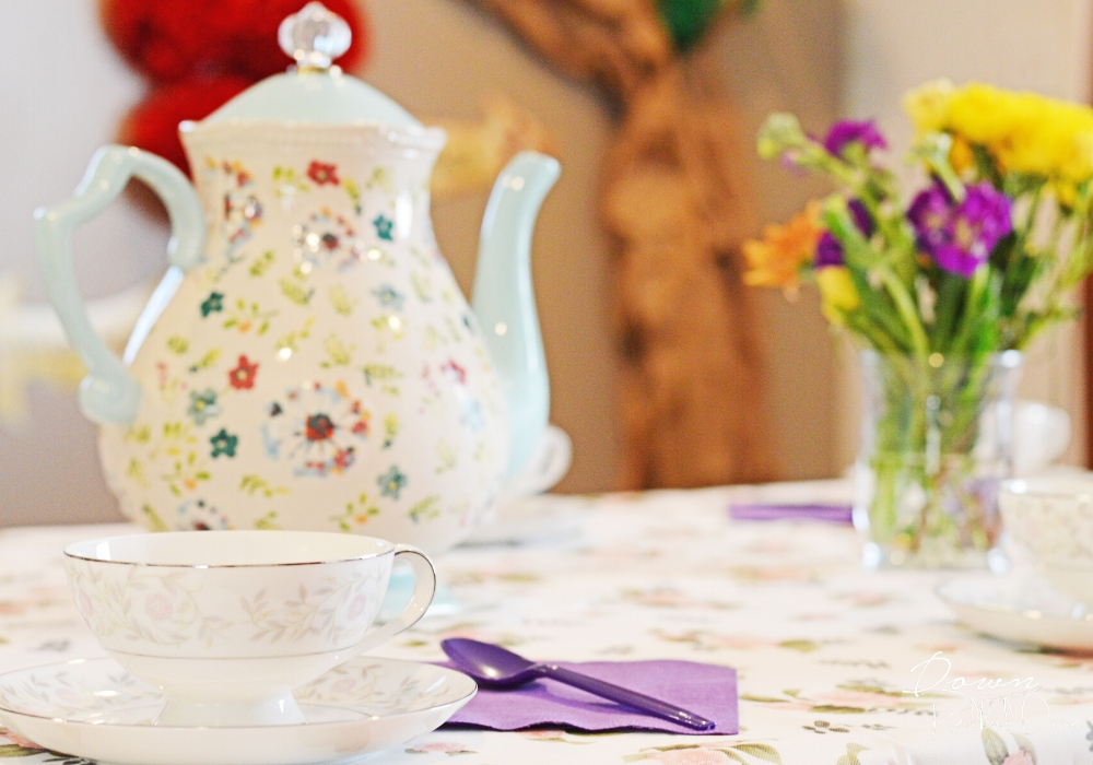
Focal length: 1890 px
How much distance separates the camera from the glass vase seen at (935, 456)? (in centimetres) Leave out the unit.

98.0

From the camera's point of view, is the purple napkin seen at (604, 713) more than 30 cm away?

Yes

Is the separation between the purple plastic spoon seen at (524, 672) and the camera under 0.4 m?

No

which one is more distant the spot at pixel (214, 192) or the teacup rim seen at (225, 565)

spot at pixel (214, 192)

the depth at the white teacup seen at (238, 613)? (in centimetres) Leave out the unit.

54.4

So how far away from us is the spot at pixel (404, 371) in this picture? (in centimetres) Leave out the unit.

77.9

